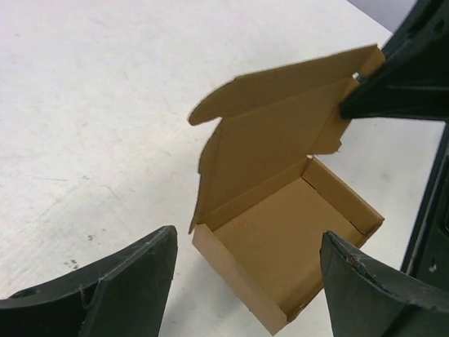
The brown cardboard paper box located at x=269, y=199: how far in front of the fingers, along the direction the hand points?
8.1 centimetres

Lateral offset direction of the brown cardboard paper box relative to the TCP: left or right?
right

